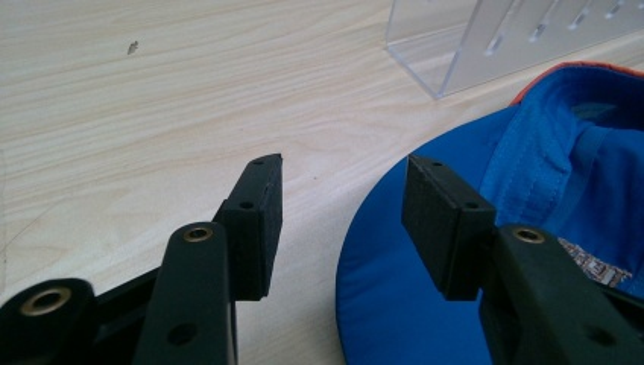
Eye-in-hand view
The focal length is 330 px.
Give me the range from the camera to the blue brim at (395, 289). [centimeters]
=> 13.0 cm or so.
Could you estimate how far pixel (102, 50) is from the camera (centimeters)?
=> Approximately 23.1 cm.
I'd like to know how much farther pixel (132, 14) is than pixel (101, 125) from where the camera is. [centimeters]
=> by 6.6 cm
How far does pixel (43, 201) lie from the point of view of this shot (centimeters)?
=> Roughly 16.2 cm from the viewpoint.
Give me the depth of pixel (397, 311). [centimeters]
=> That's 12.9 cm.
I'd like to know which is nearer the camera: pixel (286, 104) or pixel (555, 183).
=> Looks like pixel (555, 183).
